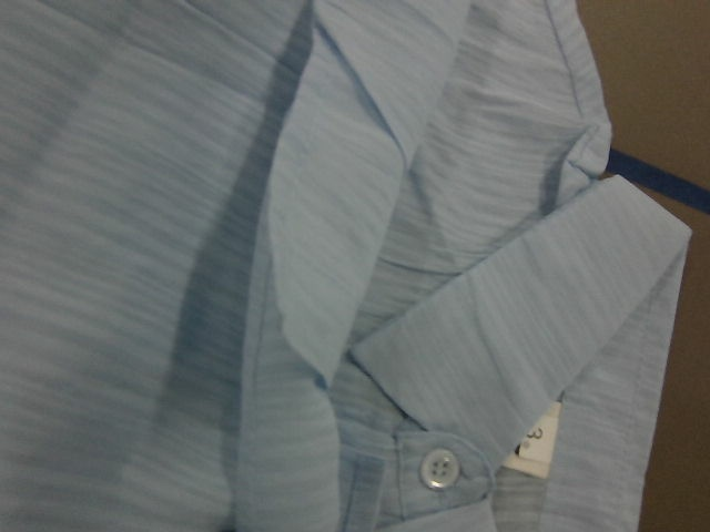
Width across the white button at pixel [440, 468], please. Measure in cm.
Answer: about 1.3 cm
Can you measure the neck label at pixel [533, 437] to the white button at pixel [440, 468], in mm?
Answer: about 35 mm
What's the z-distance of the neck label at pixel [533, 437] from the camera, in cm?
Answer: about 17.2 cm
